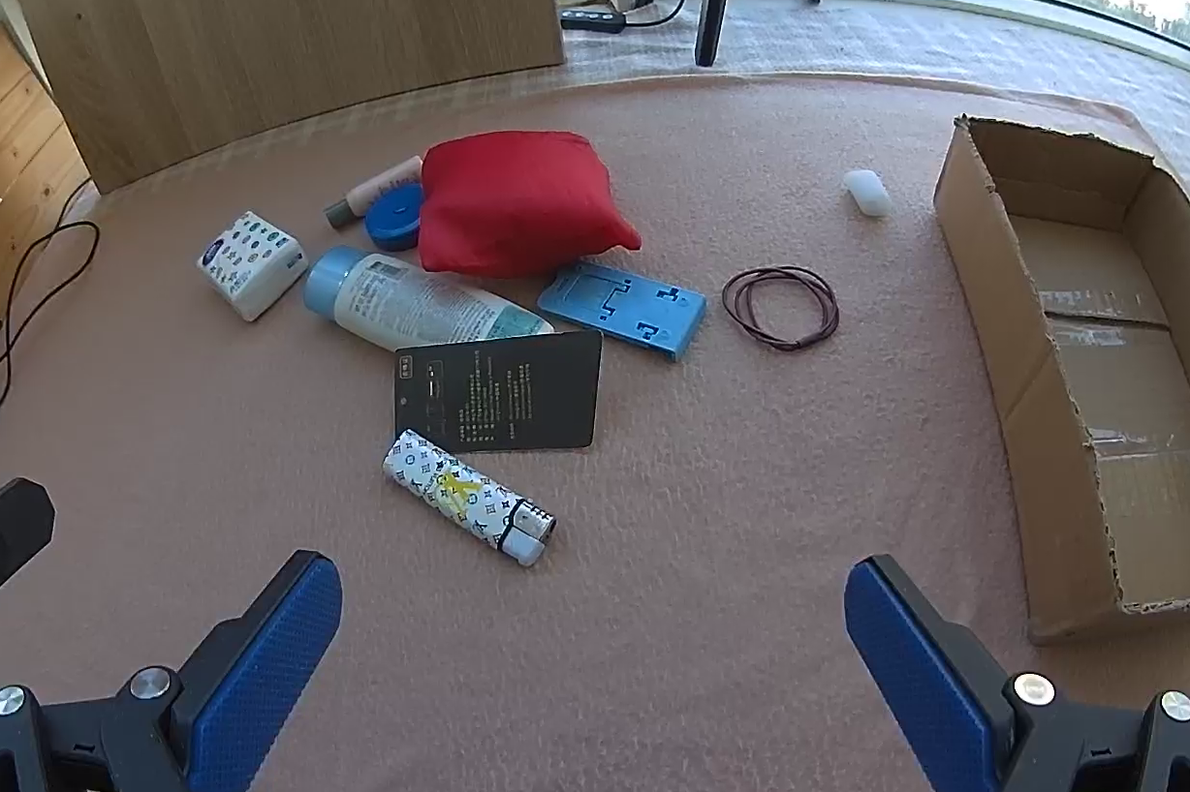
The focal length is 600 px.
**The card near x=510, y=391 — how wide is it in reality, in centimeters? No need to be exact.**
5 cm

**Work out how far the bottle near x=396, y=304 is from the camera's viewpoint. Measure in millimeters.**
273 mm

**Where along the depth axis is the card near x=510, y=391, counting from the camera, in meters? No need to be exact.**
0.25 m

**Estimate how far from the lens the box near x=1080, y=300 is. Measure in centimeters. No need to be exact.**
25 cm

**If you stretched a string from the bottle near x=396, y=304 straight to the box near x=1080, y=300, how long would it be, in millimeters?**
365 mm

